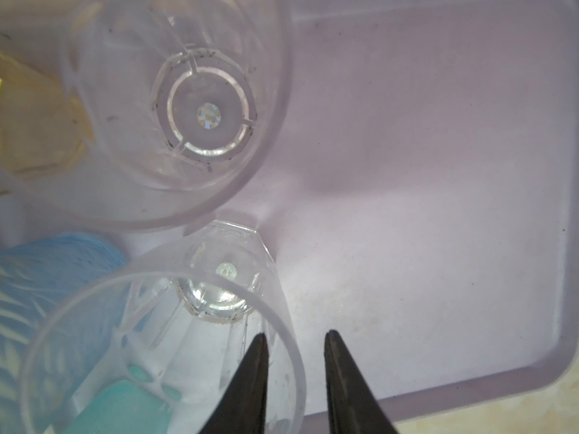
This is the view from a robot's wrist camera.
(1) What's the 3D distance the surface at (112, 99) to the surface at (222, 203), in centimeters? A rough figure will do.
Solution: approx 8 centimeters
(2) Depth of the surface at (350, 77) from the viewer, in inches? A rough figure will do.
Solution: About 6 inches from the camera.
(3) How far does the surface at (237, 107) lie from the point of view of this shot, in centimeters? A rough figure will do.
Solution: Looks like 14 centimeters.
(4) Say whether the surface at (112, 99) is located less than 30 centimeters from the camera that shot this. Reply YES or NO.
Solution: YES
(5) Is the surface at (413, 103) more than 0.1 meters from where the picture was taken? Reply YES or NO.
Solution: YES
